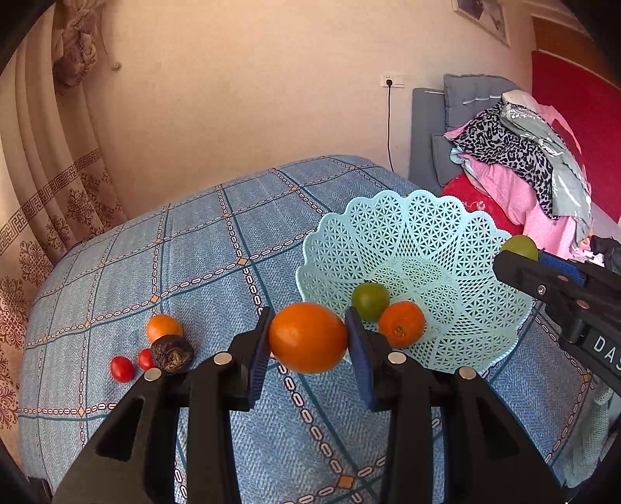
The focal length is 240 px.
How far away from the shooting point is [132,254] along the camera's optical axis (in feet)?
1.065

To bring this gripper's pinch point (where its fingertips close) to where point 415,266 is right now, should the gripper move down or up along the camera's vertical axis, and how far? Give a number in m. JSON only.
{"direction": "up", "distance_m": 0.021}

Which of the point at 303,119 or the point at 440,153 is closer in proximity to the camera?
the point at 303,119

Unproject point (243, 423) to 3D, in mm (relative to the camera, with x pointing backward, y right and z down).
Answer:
(-153, -52, 137)

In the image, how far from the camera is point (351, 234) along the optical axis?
10.36 inches

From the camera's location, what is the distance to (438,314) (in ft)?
0.657

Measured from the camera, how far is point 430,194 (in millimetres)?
248

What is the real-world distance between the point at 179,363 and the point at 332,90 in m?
1.266

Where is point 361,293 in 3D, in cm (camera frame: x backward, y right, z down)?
(-20.2, 4.7, 3.4)

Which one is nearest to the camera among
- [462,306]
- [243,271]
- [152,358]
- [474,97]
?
[152,358]

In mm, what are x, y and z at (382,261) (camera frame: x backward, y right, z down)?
(-262, 85, 8)

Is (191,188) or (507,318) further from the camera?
(191,188)

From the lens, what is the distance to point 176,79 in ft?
2.289

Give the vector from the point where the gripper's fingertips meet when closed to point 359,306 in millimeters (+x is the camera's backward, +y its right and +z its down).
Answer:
(-69, 44, 10)

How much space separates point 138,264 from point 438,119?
164.0 cm

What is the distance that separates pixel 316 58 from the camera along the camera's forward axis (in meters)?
0.869

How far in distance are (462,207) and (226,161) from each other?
1050 millimetres

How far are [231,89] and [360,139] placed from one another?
754mm

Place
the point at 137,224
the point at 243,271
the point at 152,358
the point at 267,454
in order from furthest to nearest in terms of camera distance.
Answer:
the point at 137,224 > the point at 243,271 > the point at 152,358 > the point at 267,454

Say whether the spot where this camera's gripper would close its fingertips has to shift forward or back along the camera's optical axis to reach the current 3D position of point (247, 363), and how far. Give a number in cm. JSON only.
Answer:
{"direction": "back", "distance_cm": 5.3}

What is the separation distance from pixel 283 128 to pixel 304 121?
11.8 cm

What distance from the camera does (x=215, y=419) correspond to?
50 millimetres

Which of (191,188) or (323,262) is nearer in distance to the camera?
(323,262)

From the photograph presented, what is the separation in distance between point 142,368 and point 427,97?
5.509 ft

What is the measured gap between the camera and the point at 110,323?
222 mm

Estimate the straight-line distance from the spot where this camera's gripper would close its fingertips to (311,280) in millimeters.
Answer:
80

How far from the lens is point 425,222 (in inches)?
10.16
